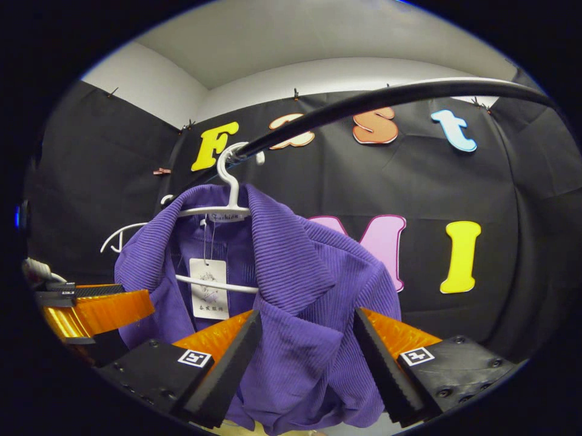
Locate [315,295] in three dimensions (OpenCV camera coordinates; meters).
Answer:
(0.020, 0.073, 0.148)

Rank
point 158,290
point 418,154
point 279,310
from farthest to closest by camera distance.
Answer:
point 418,154 > point 158,290 > point 279,310

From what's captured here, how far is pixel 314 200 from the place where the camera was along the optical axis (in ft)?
2.151

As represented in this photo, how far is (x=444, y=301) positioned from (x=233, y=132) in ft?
3.836

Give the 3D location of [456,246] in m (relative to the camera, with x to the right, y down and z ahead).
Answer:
(0.534, 0.104, 0.455)

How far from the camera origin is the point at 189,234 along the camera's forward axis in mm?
213

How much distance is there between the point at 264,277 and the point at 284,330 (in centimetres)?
5.2

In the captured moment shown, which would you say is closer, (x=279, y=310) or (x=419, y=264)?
(x=279, y=310)

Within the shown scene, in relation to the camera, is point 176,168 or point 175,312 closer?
point 175,312

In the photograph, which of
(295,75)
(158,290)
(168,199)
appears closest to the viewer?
(158,290)

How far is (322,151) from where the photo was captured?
687 mm

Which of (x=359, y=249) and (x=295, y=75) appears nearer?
(x=359, y=249)

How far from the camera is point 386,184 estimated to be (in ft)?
1.935

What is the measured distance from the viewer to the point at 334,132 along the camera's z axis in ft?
2.252

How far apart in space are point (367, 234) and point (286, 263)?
18.87 inches

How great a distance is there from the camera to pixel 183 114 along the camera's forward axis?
1.541m

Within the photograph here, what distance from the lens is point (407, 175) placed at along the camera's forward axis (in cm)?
57.1

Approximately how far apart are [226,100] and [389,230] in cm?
201.4

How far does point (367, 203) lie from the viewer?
0.597 m

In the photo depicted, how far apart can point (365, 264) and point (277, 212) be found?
9.8 cm

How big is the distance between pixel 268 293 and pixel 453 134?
0.921m

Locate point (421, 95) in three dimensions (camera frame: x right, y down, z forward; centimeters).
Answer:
(8.8, -9.9, 8.6)

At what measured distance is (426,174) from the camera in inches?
21.62
